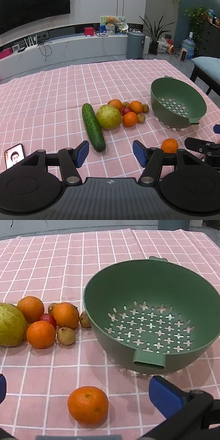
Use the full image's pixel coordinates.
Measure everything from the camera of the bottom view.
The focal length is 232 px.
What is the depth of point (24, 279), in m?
0.503
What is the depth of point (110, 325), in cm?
37.2
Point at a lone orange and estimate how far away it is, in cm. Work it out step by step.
Position in the image: (88, 405)
Edges: (67, 406), (109, 406)
Apparent span = 109 - 67 = 42 px
Actual span: about 4.7 cm
Depth = focal length * actual span / apparent span = 232 * 4.7 / 42 = 26.0 cm
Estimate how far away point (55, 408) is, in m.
0.278
